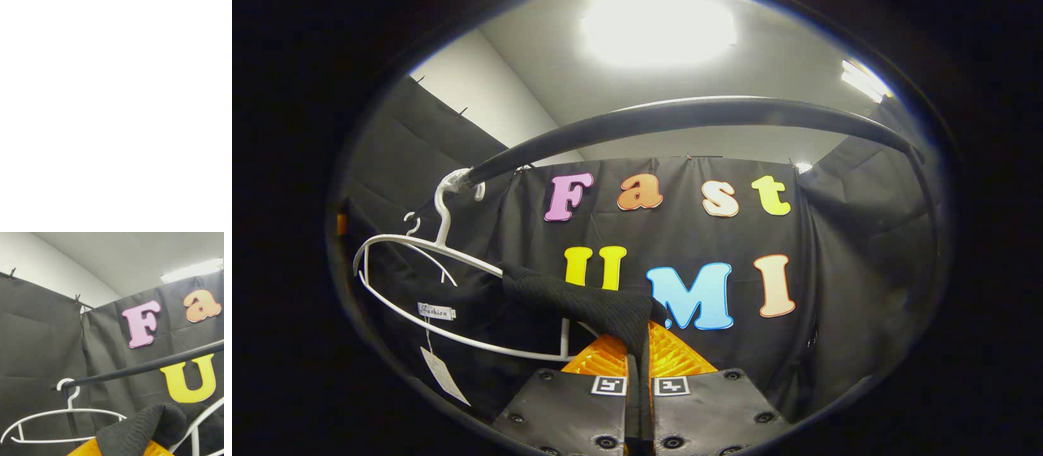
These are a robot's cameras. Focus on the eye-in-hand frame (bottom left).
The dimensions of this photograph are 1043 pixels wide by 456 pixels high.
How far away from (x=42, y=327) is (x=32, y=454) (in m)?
0.91

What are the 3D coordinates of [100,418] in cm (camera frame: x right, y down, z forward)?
(-8.1, 57.0, 109.2)

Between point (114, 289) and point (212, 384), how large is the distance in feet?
8.89

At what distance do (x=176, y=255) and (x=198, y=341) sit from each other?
2.02m

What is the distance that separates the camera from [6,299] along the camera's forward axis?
3.234ft

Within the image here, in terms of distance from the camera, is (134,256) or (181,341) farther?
(134,256)

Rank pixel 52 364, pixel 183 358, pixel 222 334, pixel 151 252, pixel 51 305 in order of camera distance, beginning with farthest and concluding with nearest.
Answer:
pixel 151 252 > pixel 51 305 > pixel 52 364 > pixel 222 334 > pixel 183 358

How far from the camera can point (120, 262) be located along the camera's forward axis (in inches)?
94.74

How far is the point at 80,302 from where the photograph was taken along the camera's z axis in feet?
5.34

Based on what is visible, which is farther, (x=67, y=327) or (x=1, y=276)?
(x=67, y=327)

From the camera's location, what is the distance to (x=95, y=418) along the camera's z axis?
111.0 cm

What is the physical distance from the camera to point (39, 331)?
111.5cm

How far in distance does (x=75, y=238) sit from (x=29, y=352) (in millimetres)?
1888

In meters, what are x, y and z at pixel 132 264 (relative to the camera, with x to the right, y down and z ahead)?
(0.309, -1.391, 2.458)

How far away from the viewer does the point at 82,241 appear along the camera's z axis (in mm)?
1972

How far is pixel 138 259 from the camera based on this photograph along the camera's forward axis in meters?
2.36

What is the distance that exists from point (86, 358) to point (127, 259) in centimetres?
189.8

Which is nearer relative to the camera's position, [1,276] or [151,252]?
[1,276]

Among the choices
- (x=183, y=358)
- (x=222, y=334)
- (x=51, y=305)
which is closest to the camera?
(x=183, y=358)

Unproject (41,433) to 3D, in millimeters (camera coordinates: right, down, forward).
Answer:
(-382, 548, 784)

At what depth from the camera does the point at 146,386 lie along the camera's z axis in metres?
1.04

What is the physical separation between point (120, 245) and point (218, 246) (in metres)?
1.46

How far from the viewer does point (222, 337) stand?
2.868 ft
